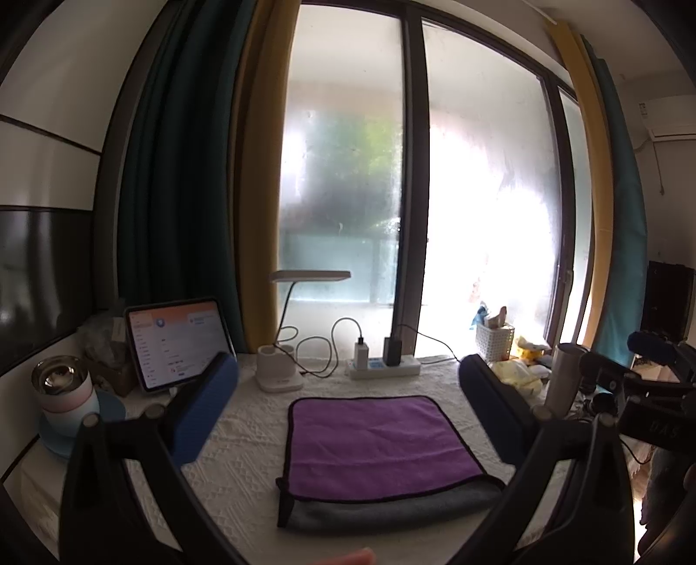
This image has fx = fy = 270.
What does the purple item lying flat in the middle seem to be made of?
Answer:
Soft fabric
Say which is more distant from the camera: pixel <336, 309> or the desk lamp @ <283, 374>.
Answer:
Pixel <336, 309>.
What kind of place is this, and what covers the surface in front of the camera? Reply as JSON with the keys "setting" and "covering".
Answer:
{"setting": "indoor room by a window", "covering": "white textured cloth"}
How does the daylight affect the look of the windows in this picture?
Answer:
Bright daylight makes the window panes look washed out, especially on the right.
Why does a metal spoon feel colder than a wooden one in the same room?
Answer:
Metal conducts heat away from your hand faster than wood does, so it feels colder at the same temperature.
